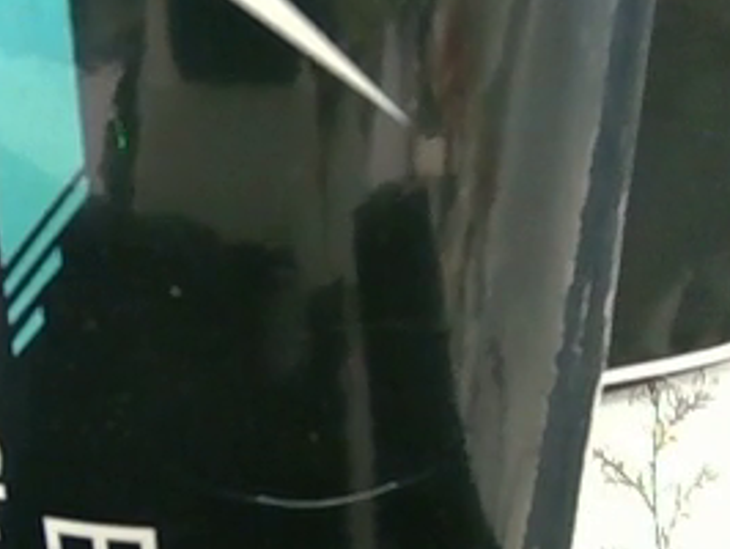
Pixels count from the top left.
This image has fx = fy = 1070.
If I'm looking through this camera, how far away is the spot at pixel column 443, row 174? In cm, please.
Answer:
6.3 cm.
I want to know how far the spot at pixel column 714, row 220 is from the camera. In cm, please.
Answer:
27.7 cm.
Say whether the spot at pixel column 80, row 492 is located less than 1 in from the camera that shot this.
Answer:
No.
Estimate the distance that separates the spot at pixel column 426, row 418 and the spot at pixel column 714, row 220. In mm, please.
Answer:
226 mm.
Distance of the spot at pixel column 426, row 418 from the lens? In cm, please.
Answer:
6.7 cm.
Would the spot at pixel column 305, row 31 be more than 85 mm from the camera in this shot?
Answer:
No.
